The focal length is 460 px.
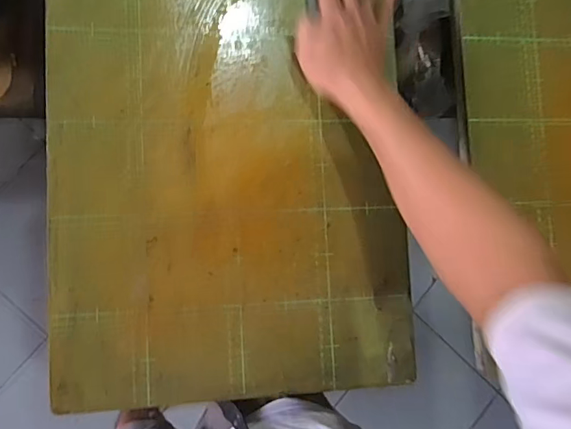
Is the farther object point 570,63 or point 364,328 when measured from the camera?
point 570,63

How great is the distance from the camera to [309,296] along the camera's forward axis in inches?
20.56

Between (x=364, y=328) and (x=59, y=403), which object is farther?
(x=364, y=328)

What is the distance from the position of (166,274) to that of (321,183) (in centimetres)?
20.1

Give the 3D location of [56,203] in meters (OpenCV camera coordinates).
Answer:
(-0.240, -0.011, 0.446)

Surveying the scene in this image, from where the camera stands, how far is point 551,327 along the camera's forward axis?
331 mm

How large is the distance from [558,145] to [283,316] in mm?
504

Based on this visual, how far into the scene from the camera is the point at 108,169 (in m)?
0.47

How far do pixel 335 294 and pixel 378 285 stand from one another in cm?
5.1

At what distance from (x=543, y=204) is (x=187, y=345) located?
44.2 cm

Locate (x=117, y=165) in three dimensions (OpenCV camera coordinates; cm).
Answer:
(-18.3, -5.3, 47.0)

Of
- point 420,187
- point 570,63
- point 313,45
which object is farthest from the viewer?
point 570,63

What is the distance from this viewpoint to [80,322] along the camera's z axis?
44.9cm

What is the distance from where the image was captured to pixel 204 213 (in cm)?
49.3

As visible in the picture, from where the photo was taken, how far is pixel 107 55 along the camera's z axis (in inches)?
18.49

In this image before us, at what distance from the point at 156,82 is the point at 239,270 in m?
0.23

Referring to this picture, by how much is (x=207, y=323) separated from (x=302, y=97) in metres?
0.27

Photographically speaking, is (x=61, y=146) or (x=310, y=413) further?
(x=310, y=413)

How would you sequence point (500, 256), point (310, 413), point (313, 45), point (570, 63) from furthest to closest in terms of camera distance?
point (570, 63)
point (310, 413)
point (313, 45)
point (500, 256)

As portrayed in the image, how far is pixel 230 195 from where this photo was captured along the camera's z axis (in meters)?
0.50

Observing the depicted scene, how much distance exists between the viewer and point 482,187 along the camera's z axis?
1.404 ft

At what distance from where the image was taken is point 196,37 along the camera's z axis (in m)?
0.50

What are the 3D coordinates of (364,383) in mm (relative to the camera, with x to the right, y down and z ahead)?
(82, 184, 523)
